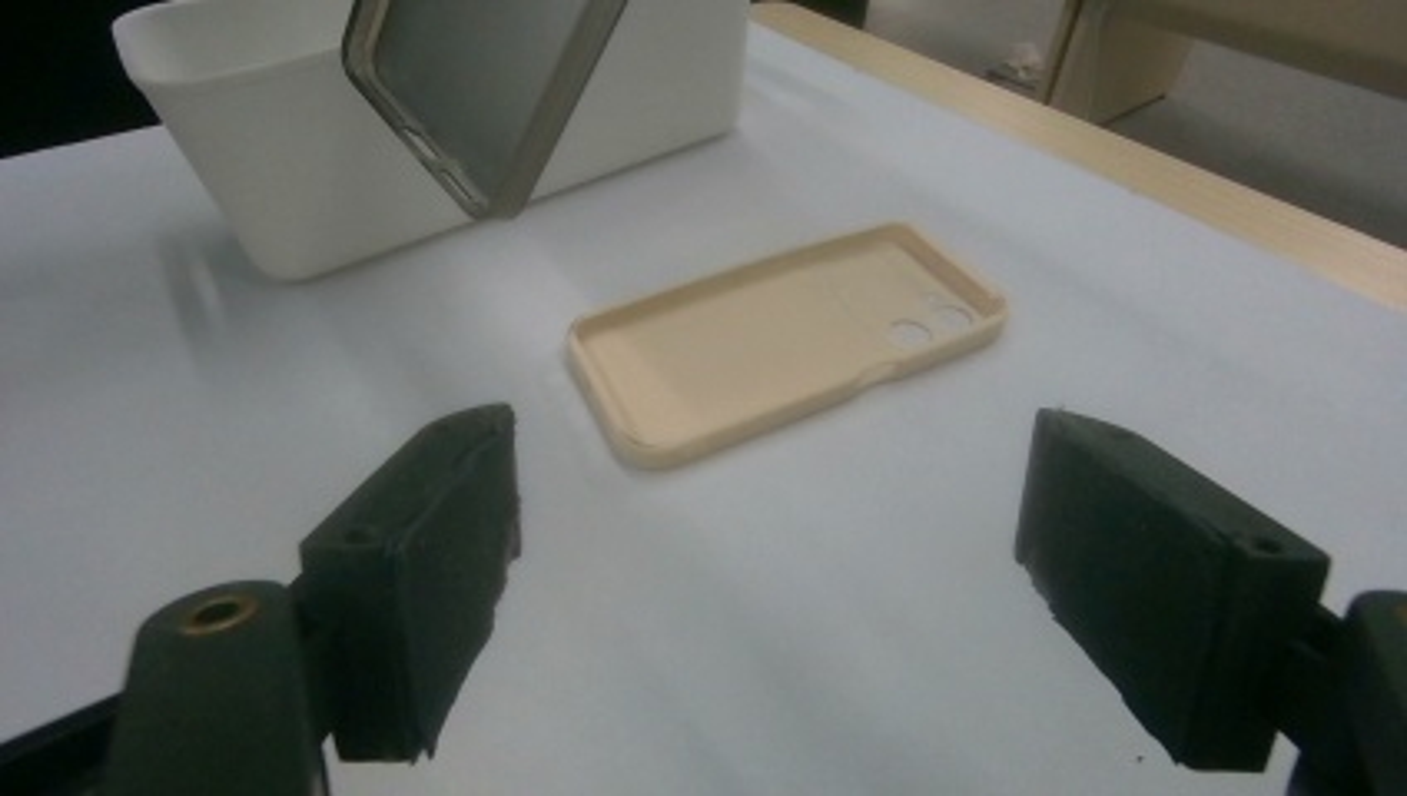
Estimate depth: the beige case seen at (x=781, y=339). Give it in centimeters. 29.2cm
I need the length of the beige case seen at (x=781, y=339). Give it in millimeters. 171mm
